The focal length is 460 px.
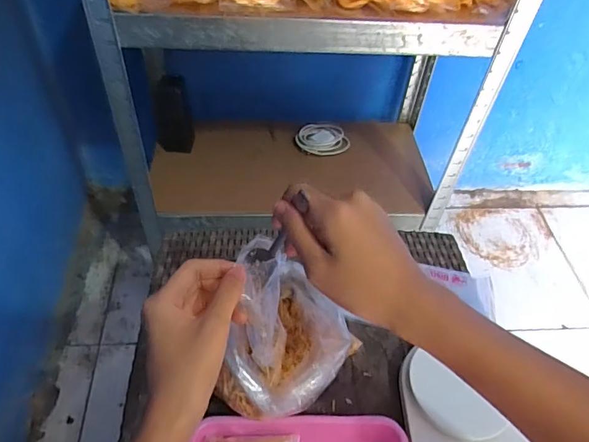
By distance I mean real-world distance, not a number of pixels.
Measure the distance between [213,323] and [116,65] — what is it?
462mm

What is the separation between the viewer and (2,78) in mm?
752

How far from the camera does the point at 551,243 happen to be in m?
1.273

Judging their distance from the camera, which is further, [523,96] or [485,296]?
[523,96]

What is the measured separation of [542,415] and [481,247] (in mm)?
1042

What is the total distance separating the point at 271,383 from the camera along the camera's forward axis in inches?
17.94

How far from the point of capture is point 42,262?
2.895ft

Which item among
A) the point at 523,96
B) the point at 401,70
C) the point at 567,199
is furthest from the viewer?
the point at 567,199

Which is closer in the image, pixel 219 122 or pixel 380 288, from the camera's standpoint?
pixel 380 288

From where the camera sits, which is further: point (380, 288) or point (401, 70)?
point (401, 70)

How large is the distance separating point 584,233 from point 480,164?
398 mm

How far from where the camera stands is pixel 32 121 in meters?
0.852

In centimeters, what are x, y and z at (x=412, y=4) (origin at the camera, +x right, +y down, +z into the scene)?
(15.4, -28.3, 59.7)

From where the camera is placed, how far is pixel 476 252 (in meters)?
1.230

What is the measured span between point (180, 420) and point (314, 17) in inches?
20.56

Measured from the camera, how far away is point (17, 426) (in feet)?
2.573

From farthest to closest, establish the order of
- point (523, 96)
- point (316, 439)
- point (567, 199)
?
point (567, 199) → point (523, 96) → point (316, 439)

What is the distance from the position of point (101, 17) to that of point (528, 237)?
3.851 feet

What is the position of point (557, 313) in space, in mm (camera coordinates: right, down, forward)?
(647, 228, 1125)

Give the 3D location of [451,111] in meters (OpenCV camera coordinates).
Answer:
(0.409, -0.285, 1.192)

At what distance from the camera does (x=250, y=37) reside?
619 mm

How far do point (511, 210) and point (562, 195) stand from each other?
21.6cm

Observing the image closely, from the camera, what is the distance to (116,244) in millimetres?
1162
